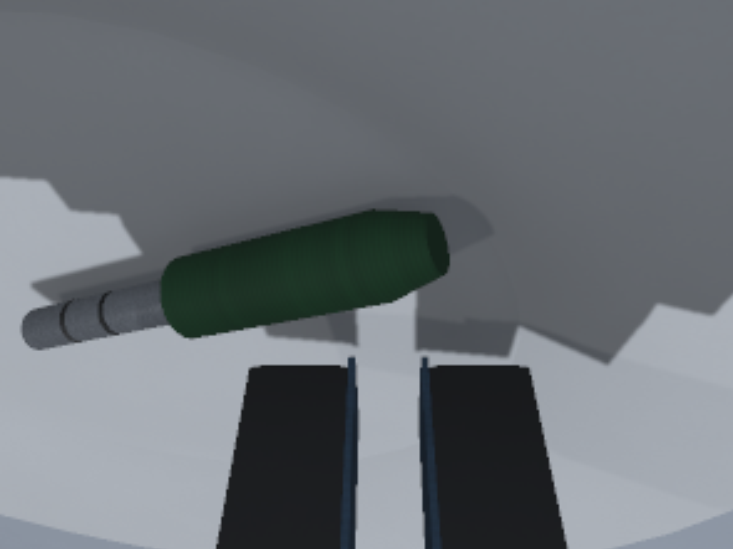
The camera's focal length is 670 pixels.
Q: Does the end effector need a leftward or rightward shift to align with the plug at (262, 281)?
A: left
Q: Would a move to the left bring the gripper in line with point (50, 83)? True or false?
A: true
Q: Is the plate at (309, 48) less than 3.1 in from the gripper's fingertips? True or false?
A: true
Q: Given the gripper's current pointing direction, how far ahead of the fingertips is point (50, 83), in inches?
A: roughly 0.2 in
